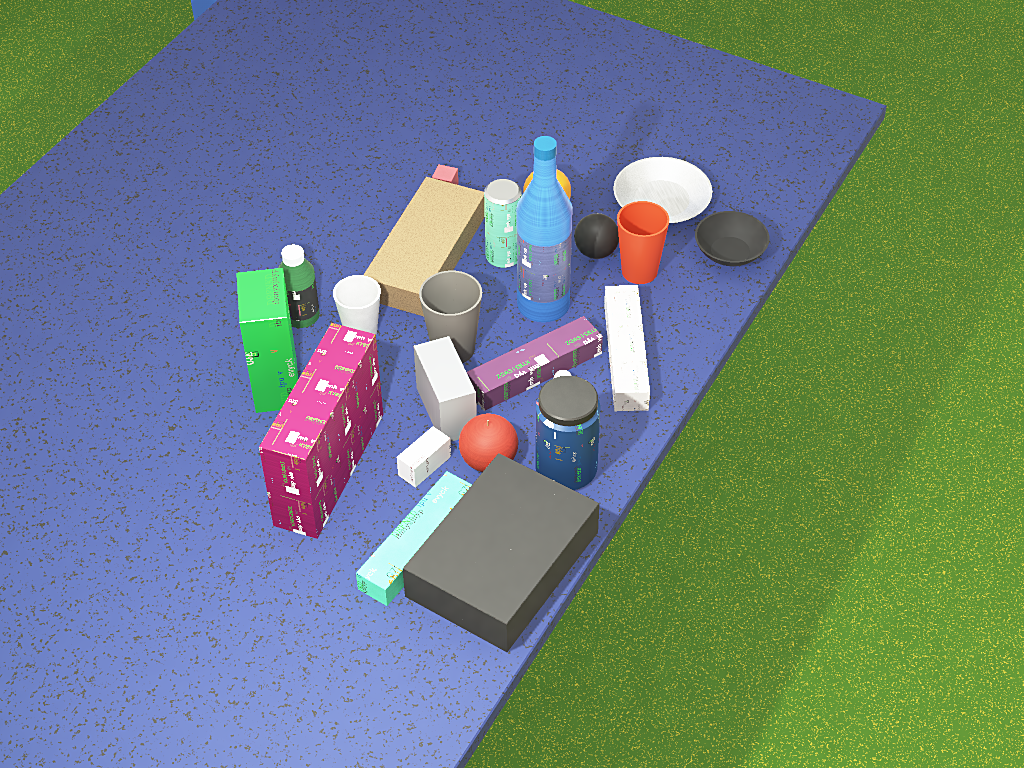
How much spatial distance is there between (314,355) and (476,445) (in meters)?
0.239

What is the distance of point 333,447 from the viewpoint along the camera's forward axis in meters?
2.182

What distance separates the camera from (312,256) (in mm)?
2555

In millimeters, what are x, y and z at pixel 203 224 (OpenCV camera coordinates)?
(-465, -240, 2602)

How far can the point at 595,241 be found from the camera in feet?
8.202

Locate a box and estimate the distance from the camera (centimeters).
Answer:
[501, 551], 212.1 centimeters

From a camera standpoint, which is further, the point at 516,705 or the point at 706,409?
the point at 706,409

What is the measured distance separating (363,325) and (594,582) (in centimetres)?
95.4

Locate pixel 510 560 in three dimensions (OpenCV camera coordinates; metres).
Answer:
(-0.002, 0.216, 2.112)

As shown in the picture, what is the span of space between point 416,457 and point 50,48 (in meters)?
2.398

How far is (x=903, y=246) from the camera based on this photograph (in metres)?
3.747

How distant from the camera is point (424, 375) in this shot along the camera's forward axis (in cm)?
229.9

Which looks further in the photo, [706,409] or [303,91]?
[706,409]

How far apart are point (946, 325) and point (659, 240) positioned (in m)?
1.343

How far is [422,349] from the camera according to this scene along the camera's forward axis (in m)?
2.311

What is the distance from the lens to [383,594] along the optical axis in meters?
2.128

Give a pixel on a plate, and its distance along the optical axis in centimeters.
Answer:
[665, 186], 264.5 centimeters

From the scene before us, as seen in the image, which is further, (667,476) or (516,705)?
(667,476)

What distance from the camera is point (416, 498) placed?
7.400 ft
